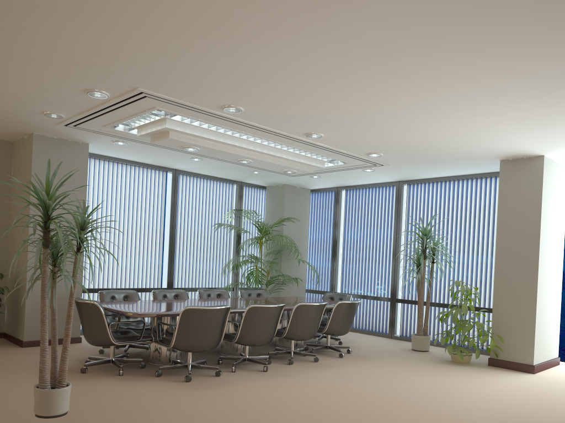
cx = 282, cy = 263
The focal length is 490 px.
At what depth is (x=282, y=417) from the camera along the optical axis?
4.35 m

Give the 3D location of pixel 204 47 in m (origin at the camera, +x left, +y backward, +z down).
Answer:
(0.61, -3.80, -1.69)

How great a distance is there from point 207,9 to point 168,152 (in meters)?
4.75

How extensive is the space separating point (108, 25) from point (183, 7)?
0.67 m

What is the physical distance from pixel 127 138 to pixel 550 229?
6205 mm

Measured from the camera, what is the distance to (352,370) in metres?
6.42

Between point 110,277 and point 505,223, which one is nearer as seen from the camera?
point 505,223

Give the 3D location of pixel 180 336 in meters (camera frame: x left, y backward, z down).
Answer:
(1.13, -5.41, 0.82)

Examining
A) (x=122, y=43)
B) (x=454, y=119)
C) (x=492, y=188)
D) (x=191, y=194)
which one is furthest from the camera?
(x=191, y=194)

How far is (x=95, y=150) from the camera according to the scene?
784 centimetres

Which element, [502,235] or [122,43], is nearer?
[122,43]

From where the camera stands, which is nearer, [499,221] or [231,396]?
[231,396]

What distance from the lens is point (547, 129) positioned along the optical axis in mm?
5531

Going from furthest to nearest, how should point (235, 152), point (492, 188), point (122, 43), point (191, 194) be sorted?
point (191, 194), point (492, 188), point (235, 152), point (122, 43)

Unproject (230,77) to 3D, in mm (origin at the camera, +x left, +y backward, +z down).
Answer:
(466, -4396, -1682)

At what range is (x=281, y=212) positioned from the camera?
34.3ft

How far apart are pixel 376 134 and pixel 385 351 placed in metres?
3.64

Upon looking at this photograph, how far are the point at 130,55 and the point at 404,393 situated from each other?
4319 millimetres

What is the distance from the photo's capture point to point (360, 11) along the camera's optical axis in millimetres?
3146

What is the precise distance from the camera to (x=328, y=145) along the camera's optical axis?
6.75m

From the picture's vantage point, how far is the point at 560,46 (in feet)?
11.5

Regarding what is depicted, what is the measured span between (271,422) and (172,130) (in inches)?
147

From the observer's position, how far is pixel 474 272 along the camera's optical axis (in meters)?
8.35
